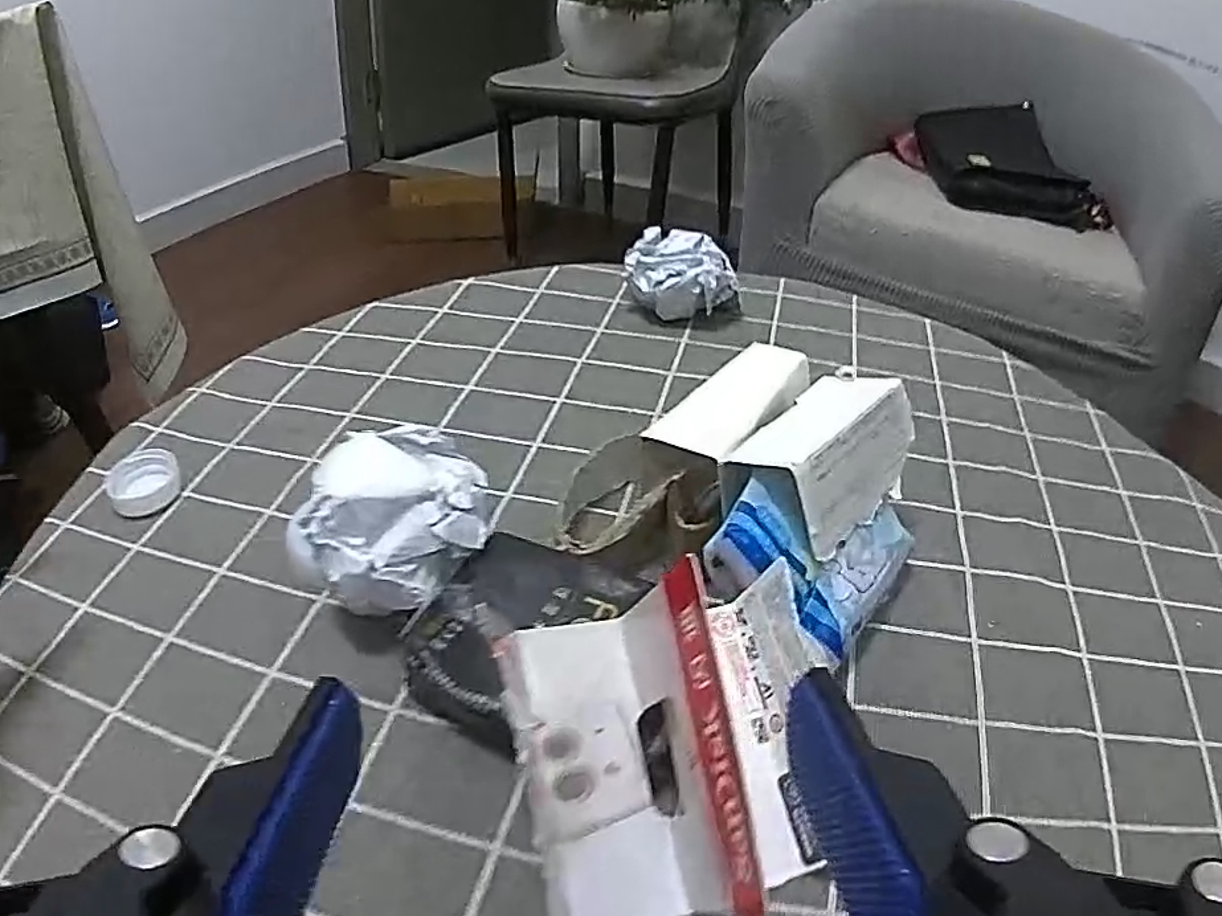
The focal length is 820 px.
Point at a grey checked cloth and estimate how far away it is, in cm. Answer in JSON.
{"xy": [1035, 637], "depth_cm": 23.1}
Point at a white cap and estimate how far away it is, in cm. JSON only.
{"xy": [143, 482], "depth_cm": 29.3}
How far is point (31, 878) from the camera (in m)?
0.162
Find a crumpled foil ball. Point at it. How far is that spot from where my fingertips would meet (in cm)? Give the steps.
Where the fingertips would meet: pixel (577, 696), depth ≈ 12.9 cm
Crumpled foil ball: pixel (387, 526), depth ≈ 22.5 cm
Ahead = object depth − fingertip depth = 22.5 − 12.9 = 9.6 cm
Right of the fingertips ≈ -5.3 cm
Down from the fingertips ≈ -2.1 cm
Straight-line distance = √(ahead² + right² + down²) = √(9.6² + (-5.3)² + (-2.1)²) = 11.2 cm
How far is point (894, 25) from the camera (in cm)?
116.9
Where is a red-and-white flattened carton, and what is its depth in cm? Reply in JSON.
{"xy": [658, 769], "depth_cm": 18.4}
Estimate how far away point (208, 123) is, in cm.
195.1
